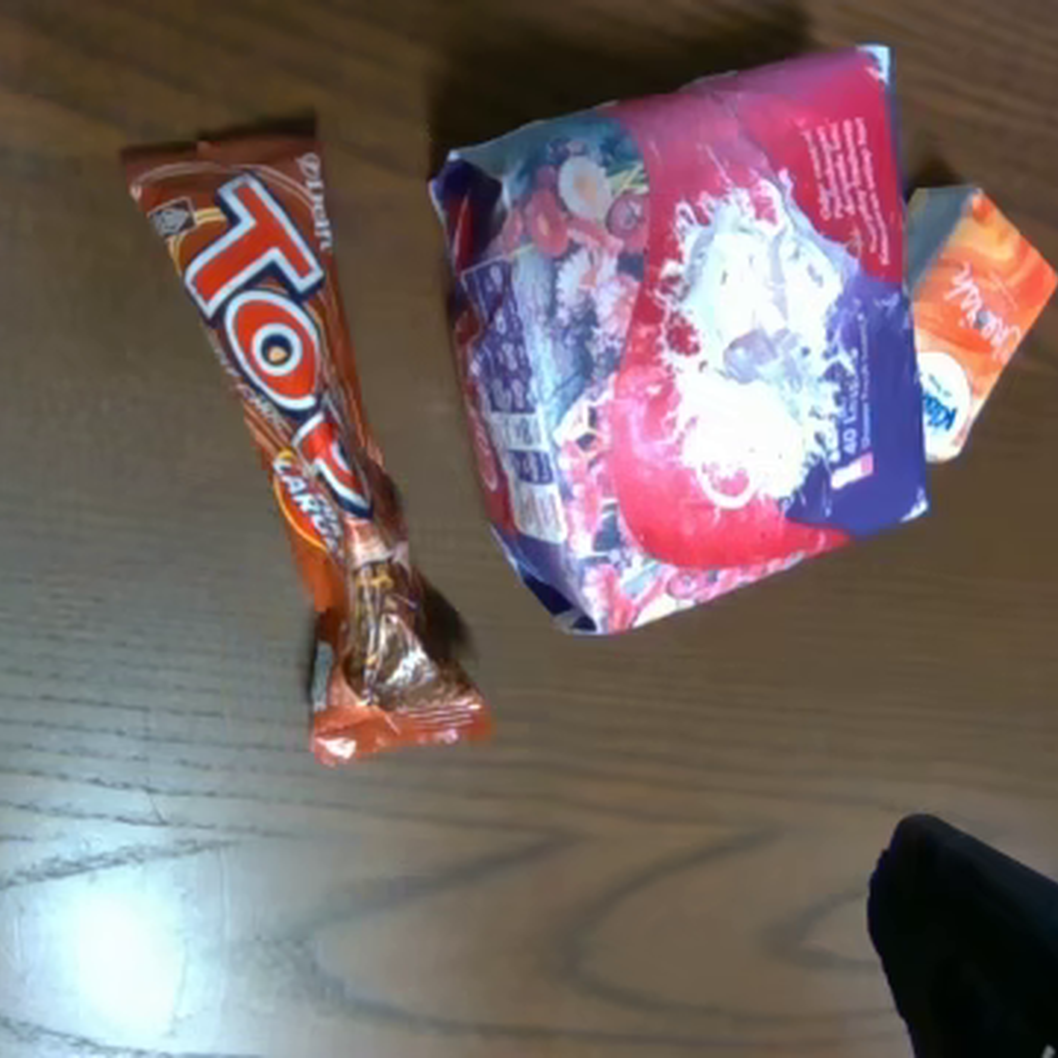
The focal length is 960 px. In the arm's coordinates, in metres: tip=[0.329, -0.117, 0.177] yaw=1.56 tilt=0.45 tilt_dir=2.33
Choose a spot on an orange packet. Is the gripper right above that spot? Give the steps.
Orange packet: pixel (980, 277)
Going straight down, the gripper lands at: (199, 553)
Gap right in the picture ≈ 0.236 m
Gap up in the picture ≈ 0.084 m
Picture right, in the arm's axes = (cos(yaw), sin(yaw)) = (cos(1.56), sin(1.56)) = (0.011, 1.000)
Picture up, in the arm's axes = (-sin(yaw), cos(yaw)) = (-1.000, 0.011)
Move = gap right × picture right + gap up × picture up = 0.236 × (0.011, 1.000) + 0.084 × (-1.000, 0.011) = (-0.081, 0.237) m
Target = tip + move = (0.329, -0.117) + (-0.081, 0.237) = (0.248, 0.120) m
Length of the move = √((-0.081)² + 0.237²) = 0.250 m
Lined up (within 0.02 m)? 0.250 ≥ 0.02, so no
